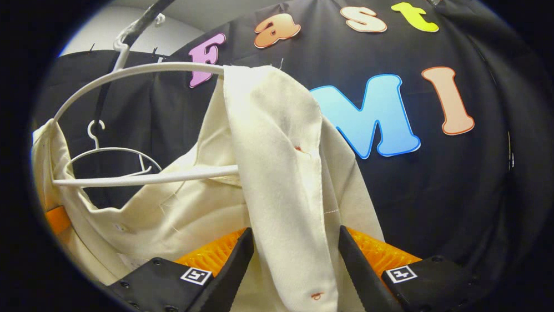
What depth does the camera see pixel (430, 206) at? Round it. 0.43 metres from the camera.
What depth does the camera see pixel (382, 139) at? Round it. 0.48 metres from the camera.
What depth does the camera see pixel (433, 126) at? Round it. 0.41 metres from the camera.
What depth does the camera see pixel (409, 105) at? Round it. 0.44 metres from the camera.
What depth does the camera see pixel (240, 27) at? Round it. 0.65 metres from the camera.
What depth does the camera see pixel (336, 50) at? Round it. 0.51 metres from the camera.
